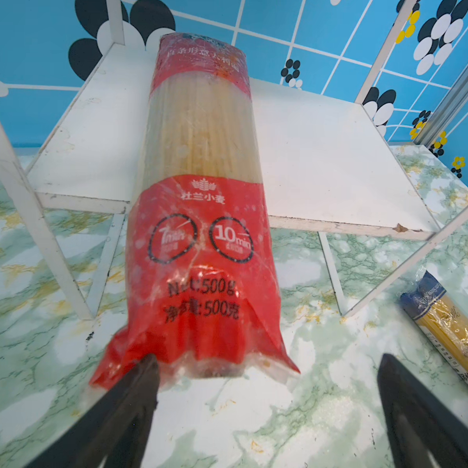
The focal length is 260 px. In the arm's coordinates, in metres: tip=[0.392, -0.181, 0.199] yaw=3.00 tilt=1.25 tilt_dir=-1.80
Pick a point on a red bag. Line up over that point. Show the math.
Red bag: at (200, 227)
Where the gripper would land: (207, 438)
Error right in the image ≈ -0.031 m
Error up in the image ≈ 0.044 m
Image right, in the arm's axes = (cos(yaw), sin(yaw)) = (cos(3.00), sin(3.00)) = (-0.990, 0.141)
Image up, in the arm's axes = (-sin(yaw), cos(yaw)) = (-0.141, -0.990)
Move = error right · image right + error up · image up = -0.031 · (-0.990, 0.141) + 0.044 · (-0.141, -0.990) = (0.024, -0.048) m
Goal = tip + move = (0.392, -0.181) + (0.024, -0.048) = (0.416, -0.229) m
Length of the move = √(0.024² + (-0.048)²) = 0.054 m
Lined up to begin with (within 0.02 m)? 0.054 ≥ 0.02, so no
